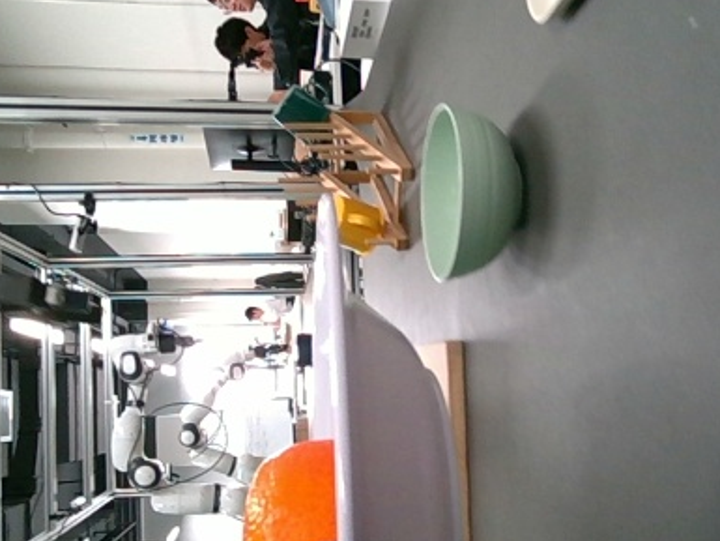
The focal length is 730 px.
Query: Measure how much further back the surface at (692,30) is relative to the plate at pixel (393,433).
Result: about 0.151 meters
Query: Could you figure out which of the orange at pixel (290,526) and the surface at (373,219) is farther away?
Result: the surface at (373,219)
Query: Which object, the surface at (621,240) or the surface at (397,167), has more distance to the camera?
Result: the surface at (397,167)
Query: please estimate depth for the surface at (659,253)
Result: about 0.348 meters
